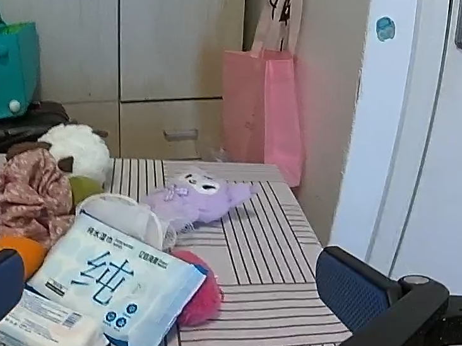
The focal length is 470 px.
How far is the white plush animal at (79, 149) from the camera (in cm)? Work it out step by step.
True size ≈ 7.9 cm
Opposite edges: (54, 127), (108, 174)
Size in the image = √((108 − 54)² + (174 − 127)²) = 72 px
Distance from the camera = focal length × true size / size in the image = 470 × 7.9 / 72 = 51.6 cm
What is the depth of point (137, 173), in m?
0.579
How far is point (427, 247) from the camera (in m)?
0.803
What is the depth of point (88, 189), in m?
0.469
